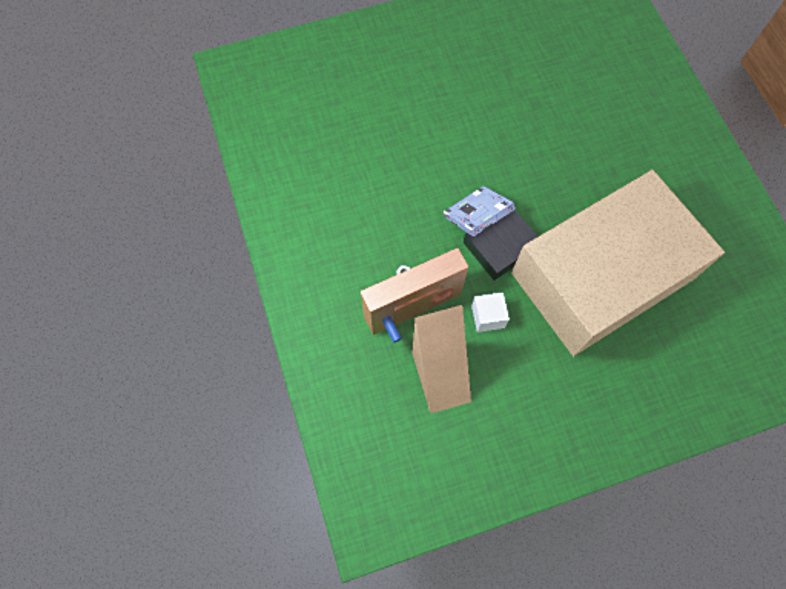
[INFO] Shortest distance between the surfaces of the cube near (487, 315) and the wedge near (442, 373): 4 cm
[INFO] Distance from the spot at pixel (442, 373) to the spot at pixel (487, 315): 11 cm
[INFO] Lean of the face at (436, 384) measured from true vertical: 29 deg
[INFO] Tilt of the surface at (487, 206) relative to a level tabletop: 33 deg
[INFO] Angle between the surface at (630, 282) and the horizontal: 0 deg
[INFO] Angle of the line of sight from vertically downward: 20 deg
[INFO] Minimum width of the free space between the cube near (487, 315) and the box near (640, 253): 4 cm
